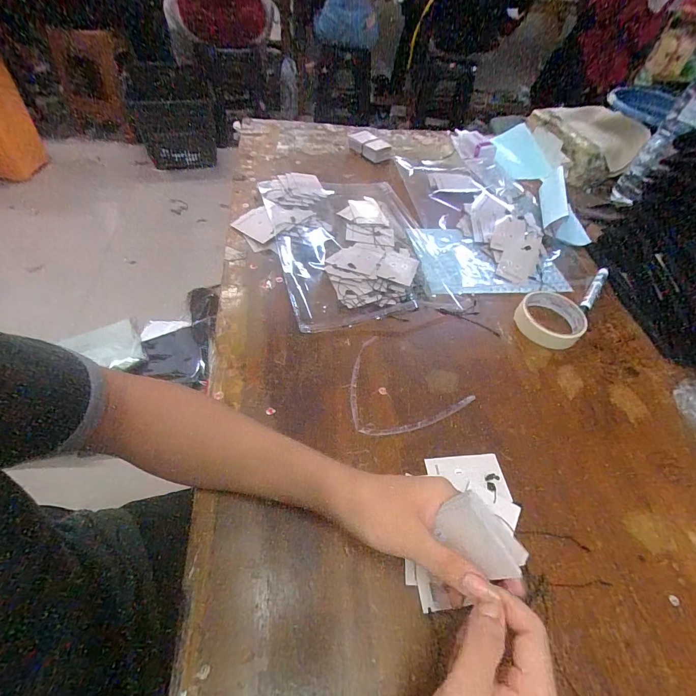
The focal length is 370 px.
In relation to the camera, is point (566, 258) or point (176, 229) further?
point (176, 229)

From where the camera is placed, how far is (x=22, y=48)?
1848 millimetres

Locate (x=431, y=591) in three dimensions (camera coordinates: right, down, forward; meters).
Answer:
(0.070, 0.205, 0.309)

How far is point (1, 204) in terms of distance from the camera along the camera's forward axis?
1648 mm

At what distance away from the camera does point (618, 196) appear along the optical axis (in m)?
0.73

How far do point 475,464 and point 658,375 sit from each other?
0.30 metres

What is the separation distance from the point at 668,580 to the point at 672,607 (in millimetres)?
22

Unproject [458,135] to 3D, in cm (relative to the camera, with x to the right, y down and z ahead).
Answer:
(24.6, -47.1, 81.7)

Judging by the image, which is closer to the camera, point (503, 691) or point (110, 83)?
point (503, 691)

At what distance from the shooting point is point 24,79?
1905mm

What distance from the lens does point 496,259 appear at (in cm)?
59.3

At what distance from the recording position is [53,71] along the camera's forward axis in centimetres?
187.8

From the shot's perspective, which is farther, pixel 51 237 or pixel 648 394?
pixel 51 237

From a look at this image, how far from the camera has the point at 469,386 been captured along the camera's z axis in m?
0.45

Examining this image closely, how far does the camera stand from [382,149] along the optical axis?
0.75 m

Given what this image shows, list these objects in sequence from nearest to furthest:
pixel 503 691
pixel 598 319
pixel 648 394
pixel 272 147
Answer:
1. pixel 503 691
2. pixel 648 394
3. pixel 598 319
4. pixel 272 147

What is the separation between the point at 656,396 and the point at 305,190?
23.65 inches

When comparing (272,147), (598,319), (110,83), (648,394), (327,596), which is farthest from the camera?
(110,83)

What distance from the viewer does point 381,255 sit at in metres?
0.55

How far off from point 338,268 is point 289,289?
0.08 metres

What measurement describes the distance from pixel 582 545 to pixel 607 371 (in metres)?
0.24

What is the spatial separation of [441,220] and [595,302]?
276 mm

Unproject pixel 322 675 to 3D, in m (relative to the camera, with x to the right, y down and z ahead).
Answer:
(-0.019, 0.243, 0.273)
